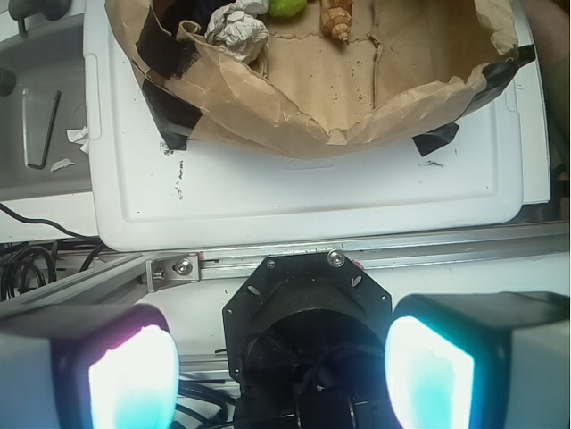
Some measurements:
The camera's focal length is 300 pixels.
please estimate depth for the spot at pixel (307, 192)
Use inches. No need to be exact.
The distance from the camera to the spot at pixel (307, 192) is 11 in.

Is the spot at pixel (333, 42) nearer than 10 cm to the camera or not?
no

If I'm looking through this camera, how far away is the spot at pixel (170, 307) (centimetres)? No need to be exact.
The spot at pixel (170, 307) is at a depth of 29 cm.

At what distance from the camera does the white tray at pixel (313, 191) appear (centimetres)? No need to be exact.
From where the picture was taken, the white tray at pixel (313, 191) is about 28 cm away.

